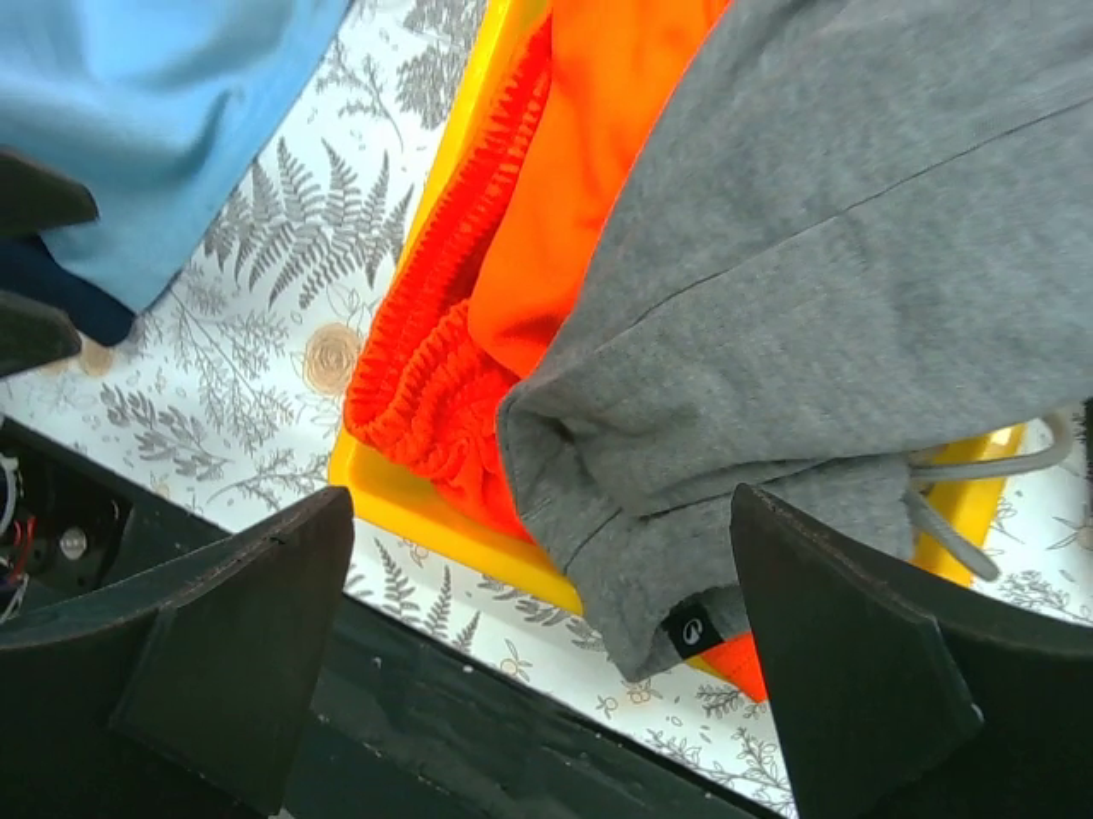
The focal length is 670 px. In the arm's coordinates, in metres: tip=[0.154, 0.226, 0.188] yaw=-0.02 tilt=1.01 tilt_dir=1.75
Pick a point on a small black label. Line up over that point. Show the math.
Small black label: pixel (689, 627)
Going straight down, the gripper lands at: (609, 499)
Error right in the picture ≈ 0.022 m
Error up in the picture ≈ -0.045 m
Picture right, in the arm's axes = (cos(yaw), sin(yaw)) = (cos(-0.02), sin(-0.02)) = (1.000, -0.020)
Picture up, in the arm's axes = (-sin(yaw), cos(yaw)) = (0.020, 1.000)
Move = error right × picture right + error up × picture up = 0.022 × (1.000, -0.020) + (-0.045) × (0.020, 1.000) = (0.021, -0.045) m
New position = tip + move = (0.154, 0.226) + (0.021, -0.045) = (0.175, 0.181) m
Distance to move = √(0.021² + (-0.045)²) = 0.050 m
Lined up before moving (within 0.02 m)? 0.050 ≥ 0.02, so no
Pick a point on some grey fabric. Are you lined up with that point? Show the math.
Grey fabric: pixel (841, 282)
Going straight down, the gripper lands at: (609, 499)
Error right in the picture ≈ 0.069 m
Error up in the picture ≈ 0.055 m
Picture right, in the arm's axes = (cos(yaw), sin(yaw)) = (cos(-0.02), sin(-0.02)) = (1.000, -0.020)
Picture up, in the arm's axes = (-sin(yaw), cos(yaw)) = (0.020, 1.000)
Move = error right × picture right + error up × picture up = 0.069 × (1.000, -0.020) + 0.055 × (0.020, 1.000) = (0.070, 0.054) m
New position = tip + move = (0.154, 0.226) + (0.070, 0.054) = (0.224, 0.280) m
Distance to move = √(0.070² + 0.054²) = 0.088 m
Lined up (within 0.02 m)? 0.088 ≥ 0.02, so no
